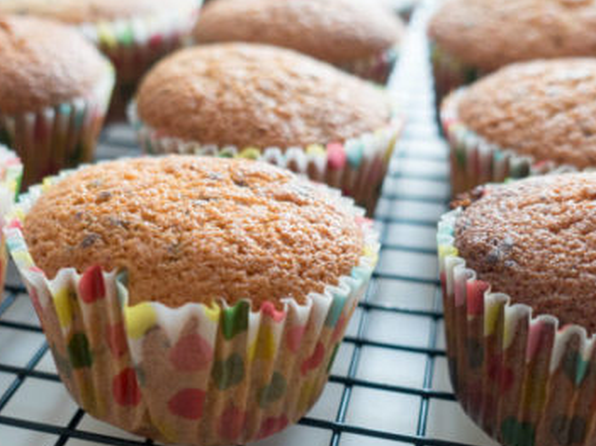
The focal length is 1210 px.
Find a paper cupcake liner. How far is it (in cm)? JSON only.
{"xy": [189, 348], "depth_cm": 23.3}
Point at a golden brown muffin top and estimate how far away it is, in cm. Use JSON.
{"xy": [194, 231], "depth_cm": 24.0}
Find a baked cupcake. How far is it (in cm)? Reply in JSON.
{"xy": [192, 292], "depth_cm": 23.1}
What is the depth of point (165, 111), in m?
0.32
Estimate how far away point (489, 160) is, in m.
0.31
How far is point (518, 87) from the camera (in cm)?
32.1
